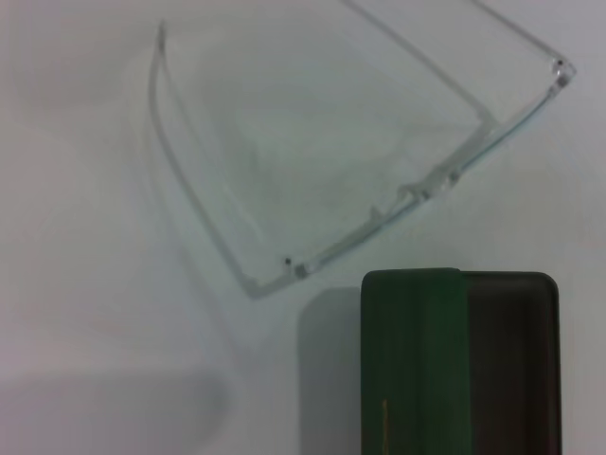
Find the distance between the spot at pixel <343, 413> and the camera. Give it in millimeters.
about 264 mm
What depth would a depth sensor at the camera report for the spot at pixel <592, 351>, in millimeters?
about 273 mm
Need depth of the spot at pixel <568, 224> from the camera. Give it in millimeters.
about 281 mm
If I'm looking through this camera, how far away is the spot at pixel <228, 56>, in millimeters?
about 286 mm
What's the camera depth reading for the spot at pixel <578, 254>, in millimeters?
about 279 mm
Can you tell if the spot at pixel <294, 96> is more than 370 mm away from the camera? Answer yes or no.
no
